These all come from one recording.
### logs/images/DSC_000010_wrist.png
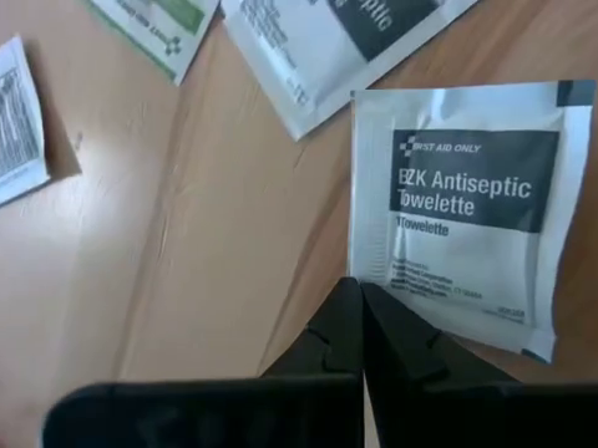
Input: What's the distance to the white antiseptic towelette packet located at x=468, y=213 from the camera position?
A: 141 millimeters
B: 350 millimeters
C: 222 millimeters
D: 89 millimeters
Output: D: 89 millimeters
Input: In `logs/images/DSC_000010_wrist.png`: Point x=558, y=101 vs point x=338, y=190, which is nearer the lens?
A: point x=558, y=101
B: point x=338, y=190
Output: A: point x=558, y=101
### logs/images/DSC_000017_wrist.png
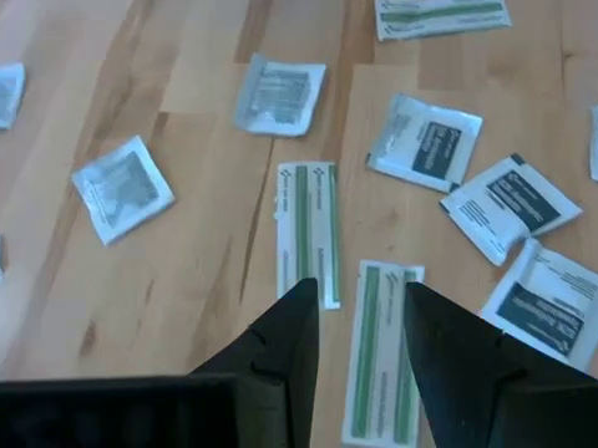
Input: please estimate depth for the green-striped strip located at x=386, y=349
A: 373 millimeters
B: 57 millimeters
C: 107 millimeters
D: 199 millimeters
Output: D: 199 millimeters
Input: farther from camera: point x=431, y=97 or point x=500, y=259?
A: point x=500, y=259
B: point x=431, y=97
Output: B: point x=431, y=97
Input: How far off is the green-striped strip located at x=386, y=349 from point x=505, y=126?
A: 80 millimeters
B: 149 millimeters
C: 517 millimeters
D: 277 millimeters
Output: B: 149 millimeters
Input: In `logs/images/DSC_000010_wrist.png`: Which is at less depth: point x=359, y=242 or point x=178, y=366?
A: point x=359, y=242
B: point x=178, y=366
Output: A: point x=359, y=242
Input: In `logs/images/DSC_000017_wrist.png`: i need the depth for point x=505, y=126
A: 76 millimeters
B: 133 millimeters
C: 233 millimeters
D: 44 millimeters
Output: C: 233 millimeters
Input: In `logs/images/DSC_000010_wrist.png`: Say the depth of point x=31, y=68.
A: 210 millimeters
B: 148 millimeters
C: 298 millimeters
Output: B: 148 millimeters
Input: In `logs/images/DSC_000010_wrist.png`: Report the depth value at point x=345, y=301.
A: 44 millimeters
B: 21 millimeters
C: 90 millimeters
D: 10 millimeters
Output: C: 90 millimeters
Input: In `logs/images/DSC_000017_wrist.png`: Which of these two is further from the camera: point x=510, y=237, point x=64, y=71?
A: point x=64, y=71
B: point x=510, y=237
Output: A: point x=64, y=71
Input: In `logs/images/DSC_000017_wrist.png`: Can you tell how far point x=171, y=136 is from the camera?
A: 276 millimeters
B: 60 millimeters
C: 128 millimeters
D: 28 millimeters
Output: A: 276 millimeters
